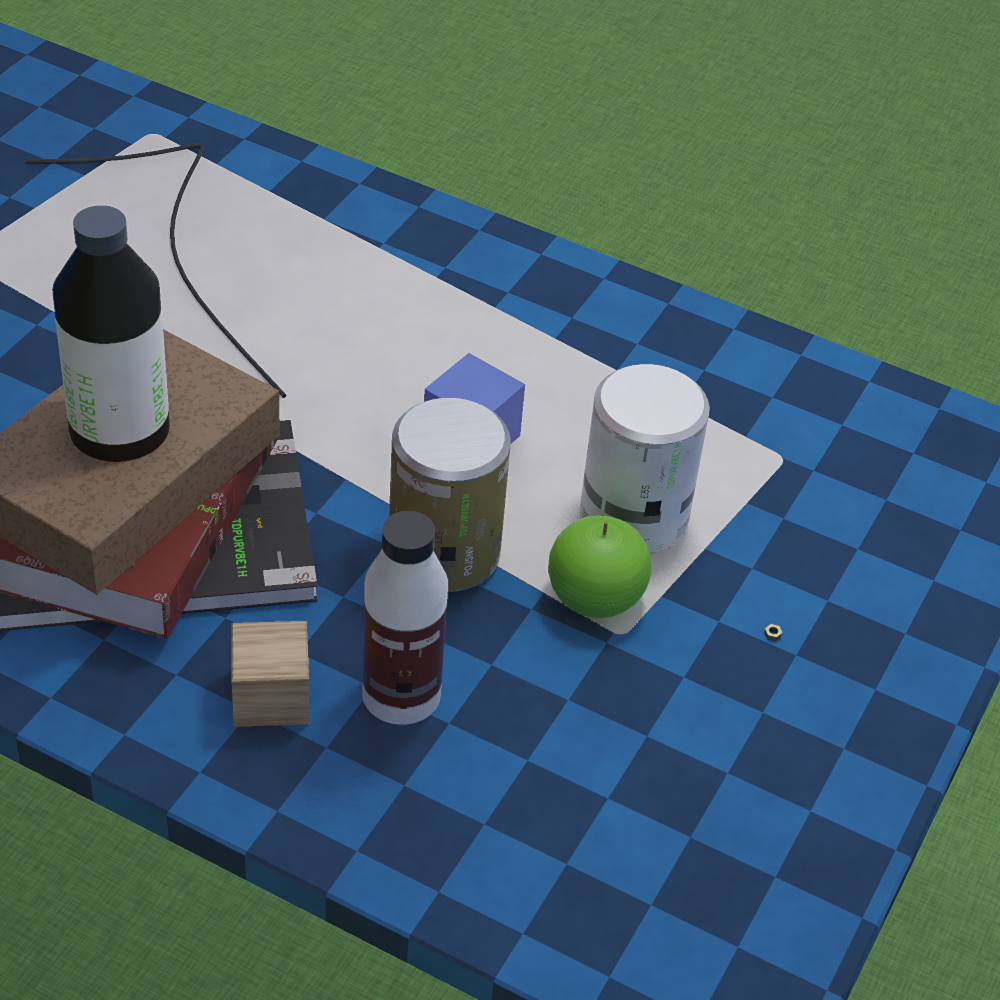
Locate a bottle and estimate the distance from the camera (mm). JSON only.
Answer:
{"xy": [111, 342], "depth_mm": 1190}

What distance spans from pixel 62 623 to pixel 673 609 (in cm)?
39.0

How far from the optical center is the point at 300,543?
1322 mm

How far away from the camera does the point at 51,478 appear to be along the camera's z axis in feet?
4.085

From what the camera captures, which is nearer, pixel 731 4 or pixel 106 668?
pixel 106 668

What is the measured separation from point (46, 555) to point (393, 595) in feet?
0.752

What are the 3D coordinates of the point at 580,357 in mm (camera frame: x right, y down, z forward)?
(59, -104, 1489)

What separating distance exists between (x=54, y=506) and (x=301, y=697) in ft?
0.619

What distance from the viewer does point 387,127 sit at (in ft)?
9.663

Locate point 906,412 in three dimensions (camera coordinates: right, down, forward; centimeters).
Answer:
(29.3, -6.3, 147.1)

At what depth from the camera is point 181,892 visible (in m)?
2.025

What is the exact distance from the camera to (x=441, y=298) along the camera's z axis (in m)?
1.526

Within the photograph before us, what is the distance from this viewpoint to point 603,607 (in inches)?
50.48

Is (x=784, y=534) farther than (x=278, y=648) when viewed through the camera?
Yes

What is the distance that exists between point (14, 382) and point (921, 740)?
668mm

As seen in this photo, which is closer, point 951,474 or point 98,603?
point 98,603

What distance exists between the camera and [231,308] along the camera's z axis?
150.3 centimetres

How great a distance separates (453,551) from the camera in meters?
1.288
